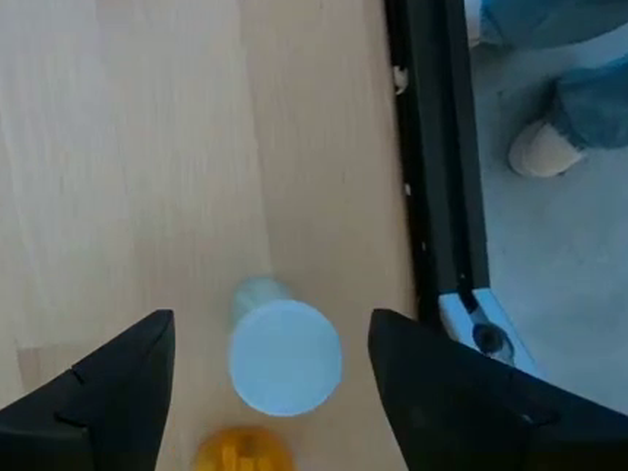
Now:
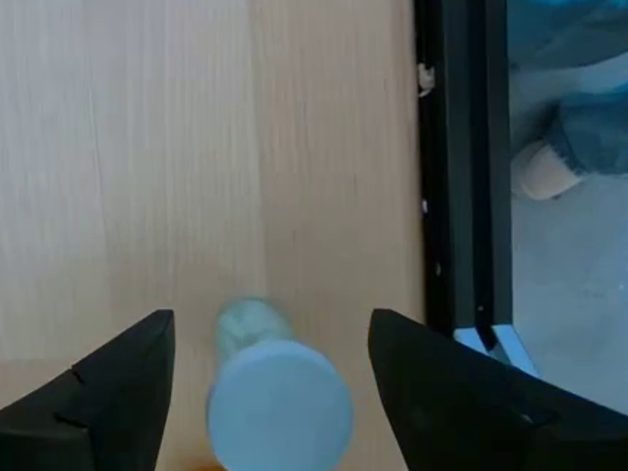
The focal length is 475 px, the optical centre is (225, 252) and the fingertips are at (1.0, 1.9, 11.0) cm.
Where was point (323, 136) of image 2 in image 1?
[313, 134]
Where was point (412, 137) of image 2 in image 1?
[391, 131]
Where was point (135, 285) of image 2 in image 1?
[159, 270]
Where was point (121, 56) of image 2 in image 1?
[137, 76]
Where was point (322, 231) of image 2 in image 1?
[317, 216]
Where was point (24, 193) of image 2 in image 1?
[61, 200]
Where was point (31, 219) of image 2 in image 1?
[68, 221]
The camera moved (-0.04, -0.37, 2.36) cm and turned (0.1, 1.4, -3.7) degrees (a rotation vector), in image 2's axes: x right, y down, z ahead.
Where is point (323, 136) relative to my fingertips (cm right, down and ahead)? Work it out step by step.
Match in image 1: (313, 134)
Lens distortion: small
Corrected for the turn = (313, 134) rotated by (-0.1, -1.4, 3.7) degrees = (308, 141)
Disparity in x = 308 − 323 = -15 px
Pixels from centre = 308 − 225 = 83 px
Depth = (focal length × move right − pixels from centre × move ahead) / disparity = (475 × (-0.04) − 83 × 2.36) / (-15) = (-19 − 195.88) / (-15) = -214.88 / (-15) = 14.3 cm
Right of the camera = (x − centre x) × depth / focal length = (323 − 225) × 14.3 / 475 = 3.0 cm
Down from the camera = (y − centre y) × depth / focal length = (136 − 252) × 14.3 / 475 = -3.5 cm
Offset = (right, down, depth) − fingertips = (3.0, -3.5, 14.3) − (1.0, 1.9, 11.0) = (2.0, -5.4, 3.3) cm
Between the fingers? no
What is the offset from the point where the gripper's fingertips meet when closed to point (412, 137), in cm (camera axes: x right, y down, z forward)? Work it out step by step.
Match in image 1: (391, 131)
Lens distortion: small
Corrected for the turn = (391, 131) rotated by (-0.1, -1.4, 3.7) degrees = (385, 143)
Disparity in x = 385 − 412 = -27 px
Pixels from centre = 385 − 225 = 160 px
Depth = (focal length × move right − pixels from centre × move ahead) / disparity = (475 × (-0.04) − 160 × 2.36) / (-27) = (-19 − 377.6) / (-27) = -396.6 / (-27) = 14.7 cm
Right of the camera = (x − centre x) × depth / focal length = (412 − 225) × 14.7 / 475 = 5.8 cm
Down from the camera = (y − centre y) × depth / focal length = (137 − 252) × 14.7 / 475 = -3.6 cm
Offset = (right, down, depth) − fingertips = (5.8, -3.6, 14.7) − (1.0, 1.9, 11.0) = (4.8, -5.5, 3.7) cm
Between the fingers? no
